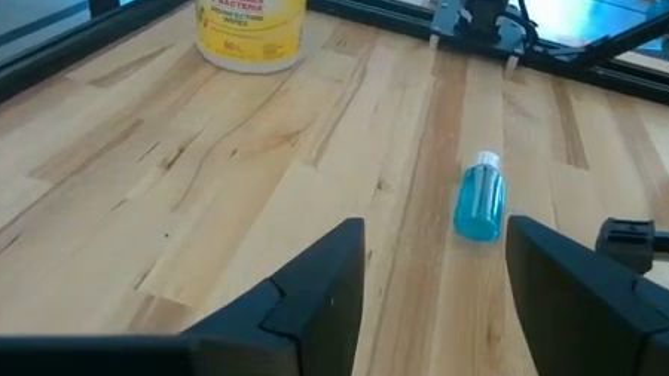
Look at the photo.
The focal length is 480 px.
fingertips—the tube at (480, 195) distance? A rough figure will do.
27 cm in a straight line.
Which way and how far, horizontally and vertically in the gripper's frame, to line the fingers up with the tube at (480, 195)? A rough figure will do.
Go 5 cm to the right and 10 cm down.
